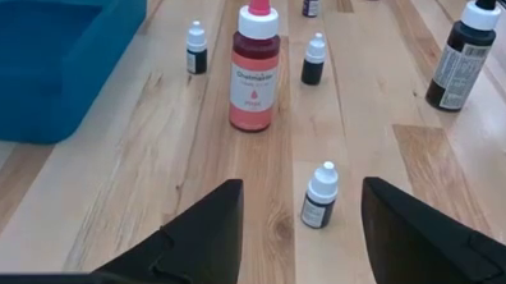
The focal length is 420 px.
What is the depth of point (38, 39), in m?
0.419
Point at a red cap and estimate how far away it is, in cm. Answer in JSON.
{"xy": [258, 5], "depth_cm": 28.2}
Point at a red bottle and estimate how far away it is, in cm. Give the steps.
Pixel: (256, 45)
Opposite edges: (233, 51), (278, 54)
Apparent size = sqrt((278 - 233)^2 + (54 - 51)^2) = 45 px
True size: about 3.2 cm
Depth = focal length * true size / apparent size = 420 * 3.2 / 45 = 29.9 cm
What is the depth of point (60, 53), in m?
0.405
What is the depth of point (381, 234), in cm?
9.0
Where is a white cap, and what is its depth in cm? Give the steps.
Pixel: (321, 192)
Opposite edges: (321, 202), (324, 163)
Apparent size = sqrt((324 - 321)^2 + (202 - 163)^2) = 39 px
True size: about 2.5 cm
Depth = focal length * true size / apparent size = 420 * 2.5 / 39 = 26.9 cm
